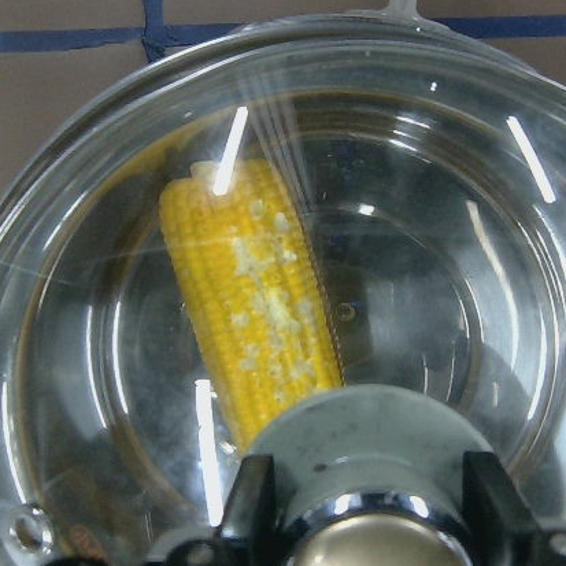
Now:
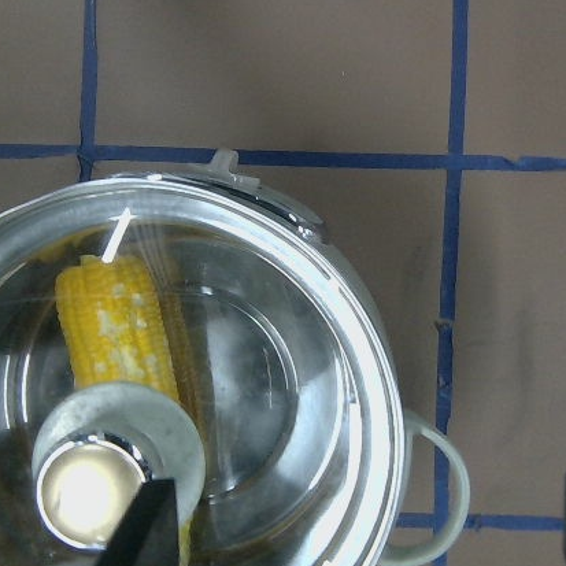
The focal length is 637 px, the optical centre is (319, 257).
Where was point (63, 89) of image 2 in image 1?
out of view
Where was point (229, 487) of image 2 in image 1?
hidden
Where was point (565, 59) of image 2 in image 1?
out of view
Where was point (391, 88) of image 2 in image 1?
out of view
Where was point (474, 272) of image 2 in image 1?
out of view
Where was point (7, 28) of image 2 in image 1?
out of view
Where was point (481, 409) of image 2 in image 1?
out of view
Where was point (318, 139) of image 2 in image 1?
out of view
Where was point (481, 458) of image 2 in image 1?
out of view
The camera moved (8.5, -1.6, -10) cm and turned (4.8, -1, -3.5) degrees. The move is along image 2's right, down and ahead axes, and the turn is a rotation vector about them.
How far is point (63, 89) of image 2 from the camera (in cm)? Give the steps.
In image 1: out of view, so can't triangulate
Depth by eye ≈ 41.7 cm
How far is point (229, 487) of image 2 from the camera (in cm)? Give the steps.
In image 1: hidden, so can't triangulate
Depth by eye ≈ 38.0 cm
